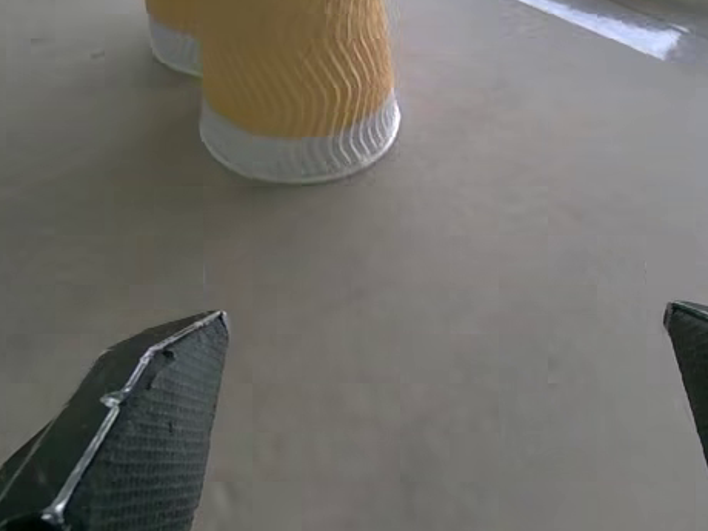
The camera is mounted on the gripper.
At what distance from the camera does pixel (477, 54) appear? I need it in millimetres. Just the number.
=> 272
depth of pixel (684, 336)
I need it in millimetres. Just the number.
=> 94
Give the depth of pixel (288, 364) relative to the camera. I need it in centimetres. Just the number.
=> 17.7
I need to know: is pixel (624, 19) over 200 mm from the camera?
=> Yes
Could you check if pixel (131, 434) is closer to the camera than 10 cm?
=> Yes
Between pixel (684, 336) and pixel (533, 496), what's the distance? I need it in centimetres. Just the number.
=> 7.3
